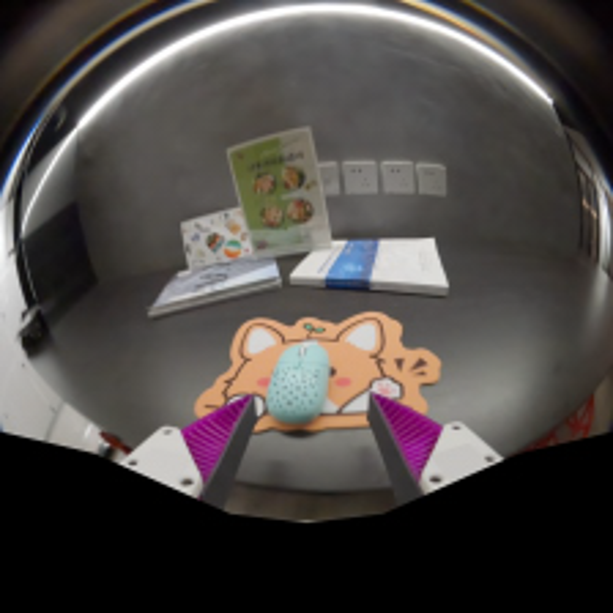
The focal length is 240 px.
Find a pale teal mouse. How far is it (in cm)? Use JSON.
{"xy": [299, 384], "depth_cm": 21.4}
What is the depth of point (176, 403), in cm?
24.5
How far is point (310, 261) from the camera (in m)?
0.521
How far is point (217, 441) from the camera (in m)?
0.100
